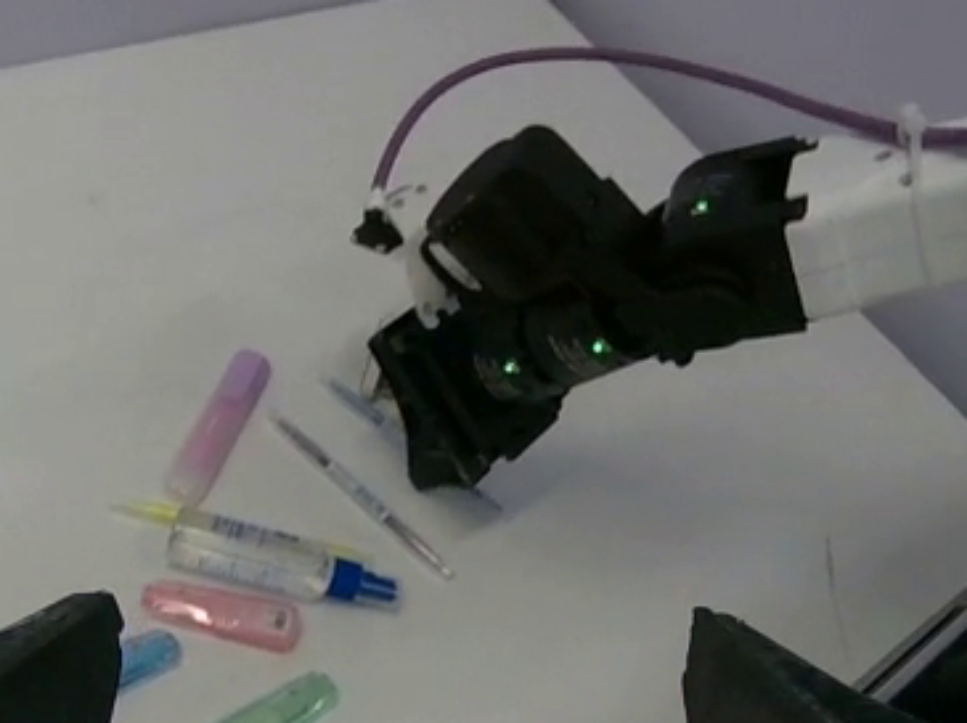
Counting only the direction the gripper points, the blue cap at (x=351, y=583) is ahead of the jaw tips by 25.5 cm.
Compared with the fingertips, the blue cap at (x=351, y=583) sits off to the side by 4.4 cm to the left.
